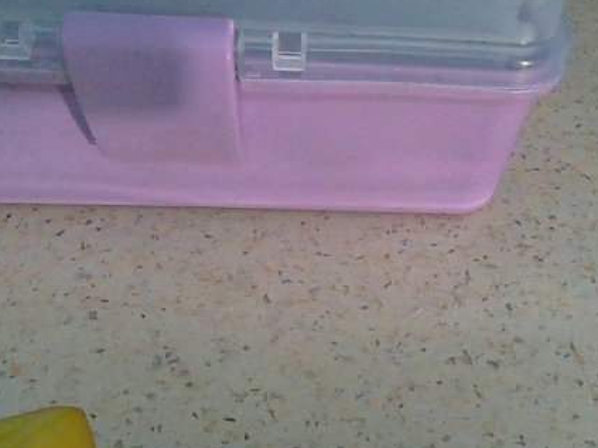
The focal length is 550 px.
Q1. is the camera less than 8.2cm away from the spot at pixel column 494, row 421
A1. No.

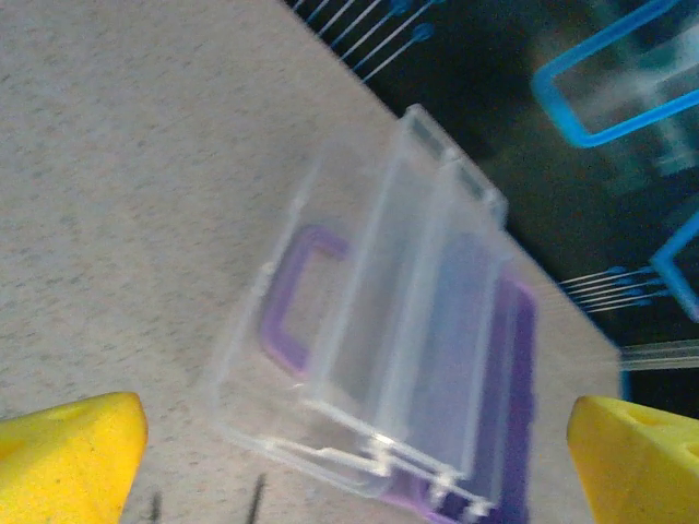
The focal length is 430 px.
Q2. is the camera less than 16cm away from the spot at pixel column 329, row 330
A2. No.

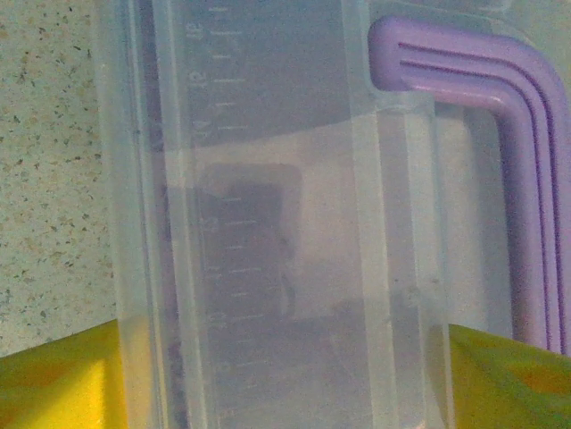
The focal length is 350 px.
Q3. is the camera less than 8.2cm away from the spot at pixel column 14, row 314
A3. No.

